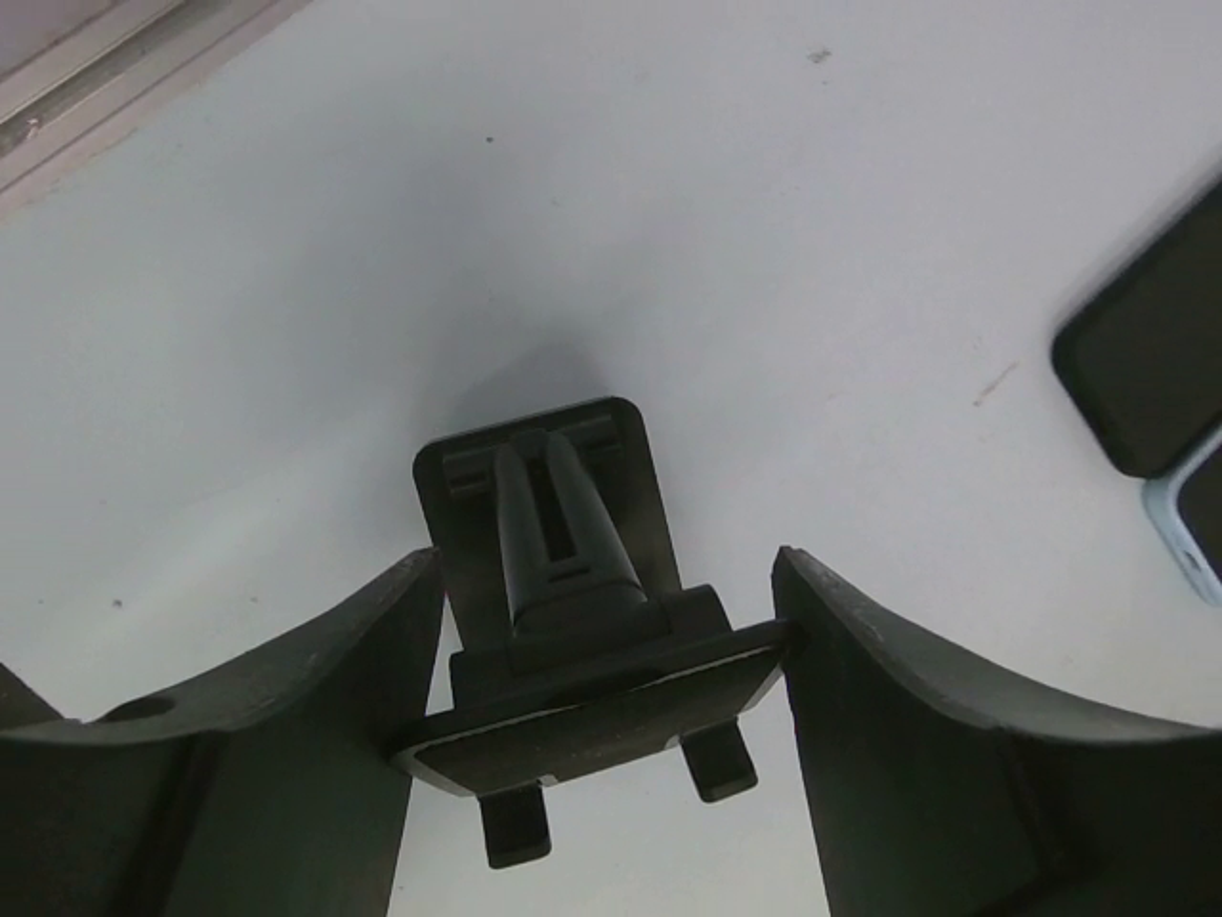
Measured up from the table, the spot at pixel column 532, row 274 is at zero inches.
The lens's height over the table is ten inches.
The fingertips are four inches off the table.
